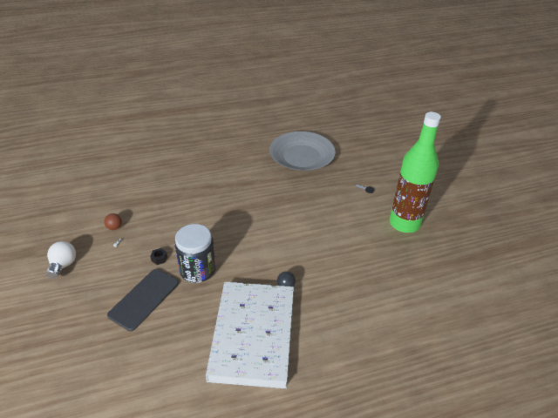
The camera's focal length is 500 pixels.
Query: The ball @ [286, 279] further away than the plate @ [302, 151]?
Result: no
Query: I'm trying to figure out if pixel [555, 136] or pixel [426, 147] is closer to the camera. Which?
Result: pixel [426, 147]
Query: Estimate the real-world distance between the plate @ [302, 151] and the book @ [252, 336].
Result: 63.3 cm
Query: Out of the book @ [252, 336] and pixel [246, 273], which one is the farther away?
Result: pixel [246, 273]
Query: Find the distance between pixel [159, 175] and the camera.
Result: 134.0 cm
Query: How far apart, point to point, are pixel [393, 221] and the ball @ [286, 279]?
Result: 32.6 cm
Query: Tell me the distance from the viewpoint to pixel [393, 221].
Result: 120.3 cm
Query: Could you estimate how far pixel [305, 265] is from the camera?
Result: 111.9 cm
